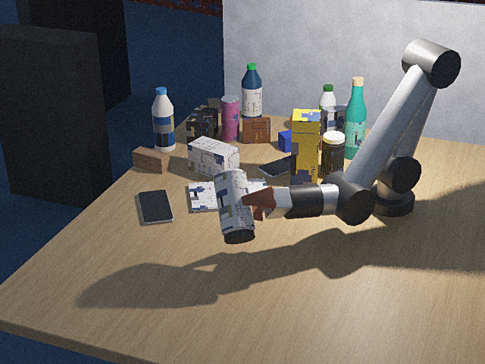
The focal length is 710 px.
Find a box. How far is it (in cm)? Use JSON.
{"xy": [211, 156], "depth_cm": 186.1}
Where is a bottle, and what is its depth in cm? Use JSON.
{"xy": [251, 92], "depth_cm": 217.5}
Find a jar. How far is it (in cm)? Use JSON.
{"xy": [233, 207], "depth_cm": 148.1}
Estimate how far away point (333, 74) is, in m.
2.367
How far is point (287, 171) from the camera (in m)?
1.908
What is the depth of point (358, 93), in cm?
189.7
